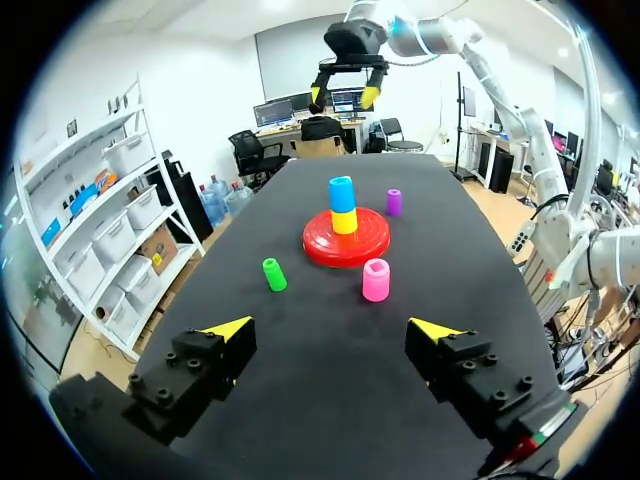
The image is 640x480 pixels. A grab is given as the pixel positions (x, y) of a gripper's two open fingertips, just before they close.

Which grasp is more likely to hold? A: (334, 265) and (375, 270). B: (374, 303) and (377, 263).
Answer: B

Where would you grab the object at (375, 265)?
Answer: [[356, 281], [395, 283]]

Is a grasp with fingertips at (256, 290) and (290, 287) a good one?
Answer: No

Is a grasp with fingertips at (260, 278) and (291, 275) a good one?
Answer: Yes

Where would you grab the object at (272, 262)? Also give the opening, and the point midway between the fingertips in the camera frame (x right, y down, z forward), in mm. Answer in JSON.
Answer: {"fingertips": [[262, 283], [288, 271]], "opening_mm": 47, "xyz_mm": [-89, 54, 334]}

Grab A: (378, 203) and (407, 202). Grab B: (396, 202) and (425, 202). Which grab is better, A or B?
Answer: A

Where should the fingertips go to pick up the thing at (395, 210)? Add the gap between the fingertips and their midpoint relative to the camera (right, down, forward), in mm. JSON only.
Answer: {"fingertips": [[382, 204], [405, 204]], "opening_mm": 53, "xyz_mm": [147, -92, 463]}

